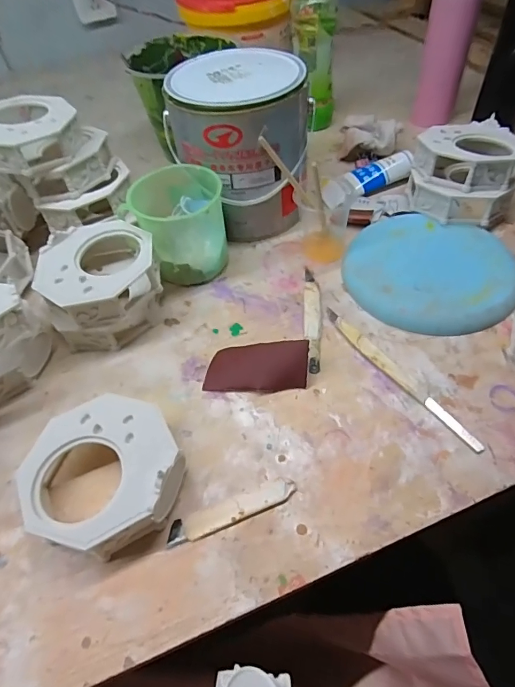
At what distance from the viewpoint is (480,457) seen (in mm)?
343

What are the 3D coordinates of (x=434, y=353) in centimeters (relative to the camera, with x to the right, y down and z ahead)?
(16.9, 1.0, 40.9)

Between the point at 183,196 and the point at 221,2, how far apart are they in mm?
444

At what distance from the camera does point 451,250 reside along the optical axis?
1.531 ft

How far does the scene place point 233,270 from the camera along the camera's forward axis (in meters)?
0.51

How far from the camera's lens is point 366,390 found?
0.39 meters

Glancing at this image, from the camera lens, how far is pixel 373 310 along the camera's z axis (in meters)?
0.44

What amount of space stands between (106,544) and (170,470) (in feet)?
0.23

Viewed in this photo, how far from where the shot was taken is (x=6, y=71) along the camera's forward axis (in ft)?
3.42

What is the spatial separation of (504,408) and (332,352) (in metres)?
0.16

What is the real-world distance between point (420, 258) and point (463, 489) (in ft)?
0.81

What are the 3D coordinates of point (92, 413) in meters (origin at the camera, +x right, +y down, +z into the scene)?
(-0.139, 0.059, 0.359)

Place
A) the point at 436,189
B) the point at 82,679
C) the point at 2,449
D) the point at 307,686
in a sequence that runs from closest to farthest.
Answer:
1. the point at 82,679
2. the point at 2,449
3. the point at 307,686
4. the point at 436,189

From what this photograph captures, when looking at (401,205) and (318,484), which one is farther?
(401,205)

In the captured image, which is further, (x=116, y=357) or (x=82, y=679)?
(x=116, y=357)

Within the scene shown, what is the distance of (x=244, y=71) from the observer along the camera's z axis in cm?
46.7

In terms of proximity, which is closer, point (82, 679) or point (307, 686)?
point (82, 679)

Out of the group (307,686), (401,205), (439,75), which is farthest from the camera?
(439,75)

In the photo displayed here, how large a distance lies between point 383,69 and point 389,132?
368 millimetres

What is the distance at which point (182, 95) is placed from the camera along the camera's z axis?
450 millimetres

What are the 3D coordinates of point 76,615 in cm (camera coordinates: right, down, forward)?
(-12.6, 18.9, 29.7)

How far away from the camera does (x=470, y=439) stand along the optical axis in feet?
1.15

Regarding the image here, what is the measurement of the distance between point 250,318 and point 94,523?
24.5 cm
